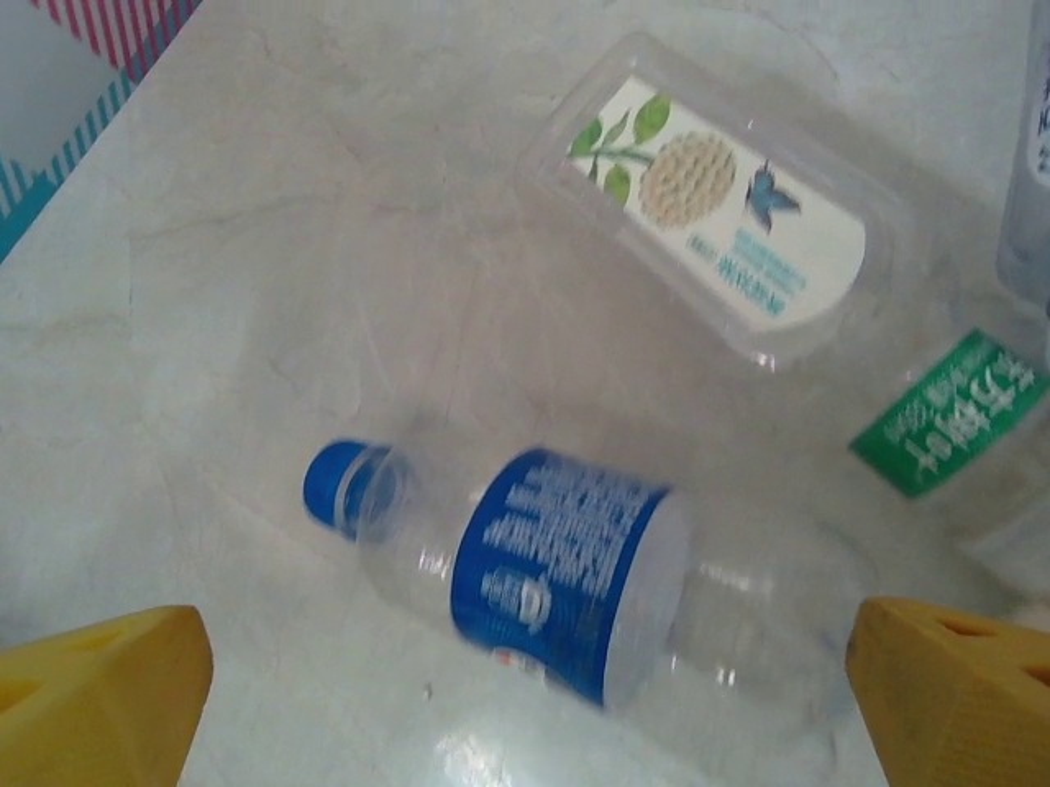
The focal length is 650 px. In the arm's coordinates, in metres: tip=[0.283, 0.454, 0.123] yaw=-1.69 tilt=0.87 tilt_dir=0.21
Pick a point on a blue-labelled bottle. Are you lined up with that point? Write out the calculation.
Blue-labelled bottle: pixel (694, 615)
Where the gripper would land if lowered straight down: (611, 636)
Error right in the image: about 0.009 m
Error up in the image: about 0.005 m
Image right, in the arm's axes = (cos(yaw), sin(yaw)) = (cos(-1.69), sin(-1.69)) = (-0.119, -0.993)
Image up, in the arm's axes = (-sin(yaw), cos(yaw)) = (0.993, -0.119)
Move = error right * image right + error up * image up = 0.009 * (-0.119, -0.993) + 0.005 * (0.993, -0.119) = (0.004, -0.010) m
Goal = tip + move = (0.283, 0.454) + (0.004, -0.010) = (0.287, 0.444) m
Distance to move = sqrt(0.004^2 + (-0.010)^2) = 0.011 m
Lined up (within 0.02 m)? 0.011 < 0.02, so yes
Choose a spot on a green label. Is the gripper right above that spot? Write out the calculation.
Green label: pixel (981, 389)
Where the gripper would land if lowered straight down: (611, 636)
Error right in the image: about 0.079 m
Error up in the image: about 0.048 m
Image right, in the arm's axes = (cos(yaw), sin(yaw)) = (cos(-1.69), sin(-1.69)) = (-0.119, -0.993)
Image up, in the arm's axes = (-sin(yaw), cos(yaw)) = (0.993, -0.119)
Move = error right * image right + error up * image up = 0.079 * (-0.119, -0.993) + 0.048 * (0.993, -0.119) = (0.038, -0.084) m
Goal = tip + move = (0.283, 0.454) + (0.038, -0.084) = (0.321, 0.370) m
Distance to move = sqrt(0.038^2 + (-0.084)^2) = 0.092 m
Lined up (within 0.02 m)? 0.092 >= 0.02, so no
